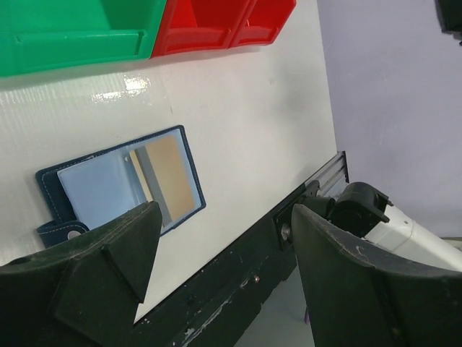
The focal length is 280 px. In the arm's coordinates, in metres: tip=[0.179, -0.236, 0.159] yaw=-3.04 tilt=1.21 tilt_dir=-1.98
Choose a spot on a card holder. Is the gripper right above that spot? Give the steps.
Card holder: pixel (90, 189)
Where the gripper would land: (97, 201)
Offset right in the image ≈ -0.006 m
Offset up in the image ≈ 0.010 m
Image right, in the arm's axes = (cos(yaw), sin(yaw)) = (cos(-3.04), sin(-3.04)) = (-0.995, -0.101)
Image up, in the arm's axes = (-sin(yaw), cos(yaw)) = (0.101, -0.995)
Move = offset right × image right + offset up × image up = -0.006 × (-0.995, -0.101) + 0.010 × (0.101, -0.995) = (0.007, -0.009) m
New position = tip + move = (0.179, -0.236) + (0.007, -0.009) = (0.186, -0.245) m
Distance to move = √(0.007² + (-0.009)²) = 0.011 m
Lined up (within 0.02 m)? 0.011 < 0.02, so yes
